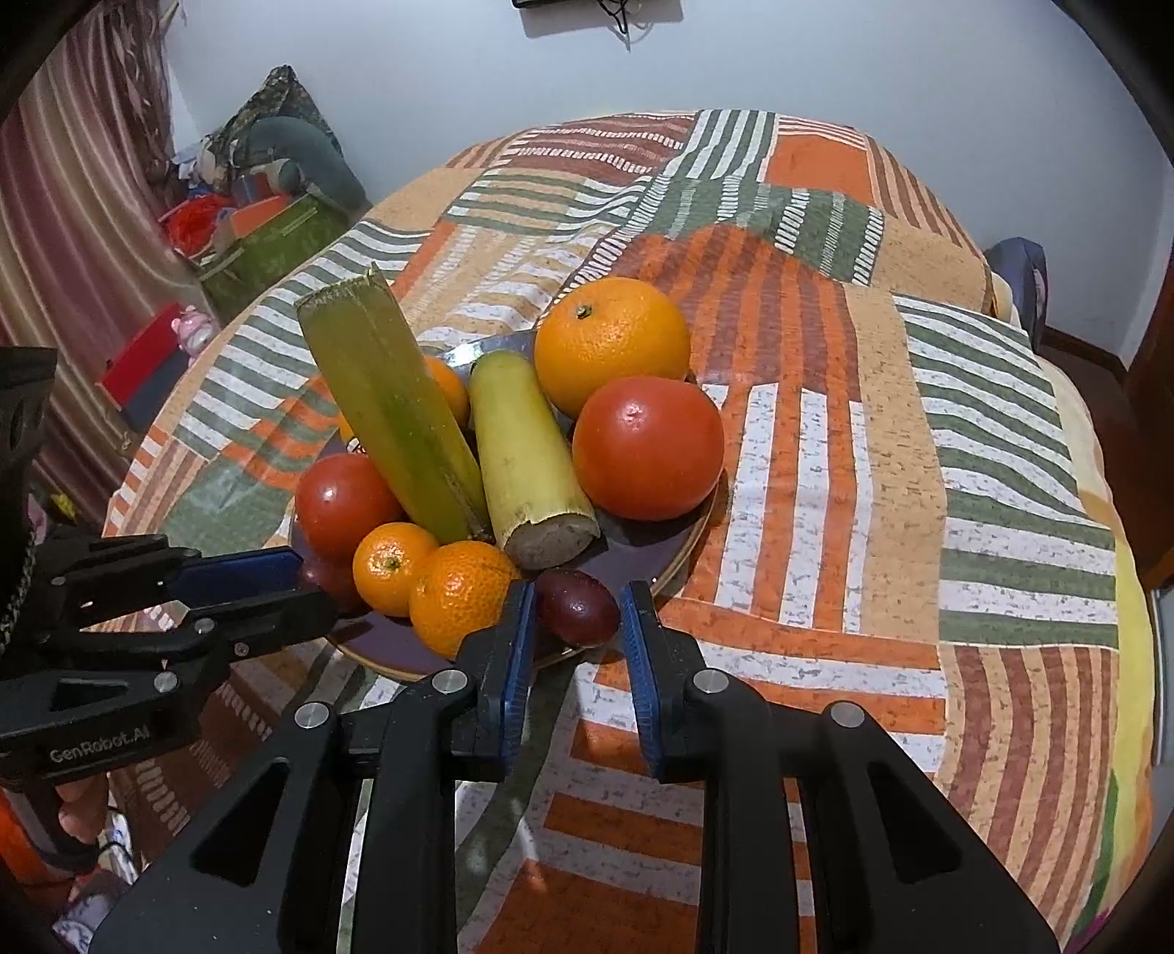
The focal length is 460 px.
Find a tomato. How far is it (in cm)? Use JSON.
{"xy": [646, 445], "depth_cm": 13.3}
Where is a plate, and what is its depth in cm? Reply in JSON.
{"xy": [629, 551], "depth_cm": 15.4}
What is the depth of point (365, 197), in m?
1.221
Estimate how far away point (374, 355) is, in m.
0.130
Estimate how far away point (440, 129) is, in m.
1.024
